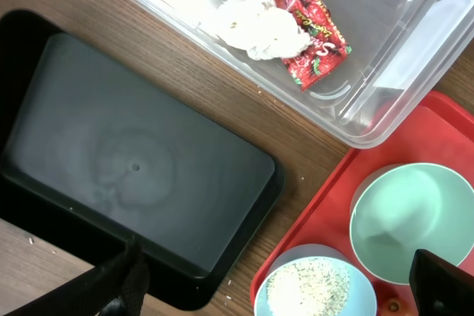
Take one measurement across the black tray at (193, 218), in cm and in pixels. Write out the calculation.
Physical size ≈ 18.1 cm
Edges: (58, 246), (153, 86)
Size in pixels = √((153 − 58)² + (246 − 86)²) = 186 px
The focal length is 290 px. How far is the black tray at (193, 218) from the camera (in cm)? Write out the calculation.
Depth = focal length × physical size ÷ size in pixels = 290 × 18.1 ÷ 186 = 28.2 cm
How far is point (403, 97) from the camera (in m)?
0.19
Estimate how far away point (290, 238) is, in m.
0.31
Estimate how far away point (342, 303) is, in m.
0.32
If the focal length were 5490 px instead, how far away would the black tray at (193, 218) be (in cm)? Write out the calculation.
Depth = focal length × physical size ÷ size in pixels = 5490 × 18.1 ÷ 186 = 534.2 cm
